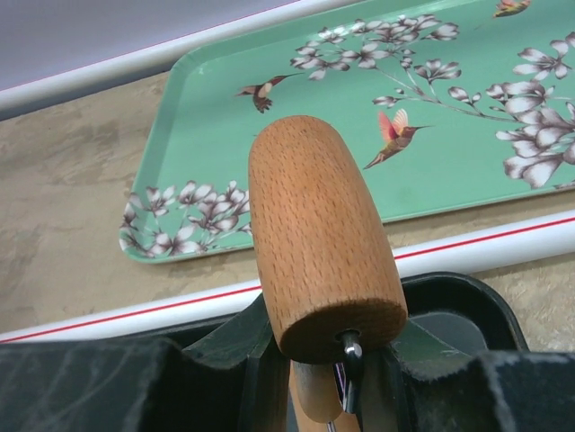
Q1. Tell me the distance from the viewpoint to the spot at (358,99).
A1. 14.3in

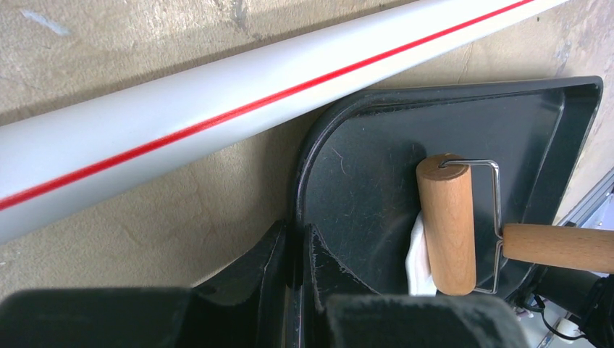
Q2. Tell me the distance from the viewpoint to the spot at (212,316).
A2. 1.6in

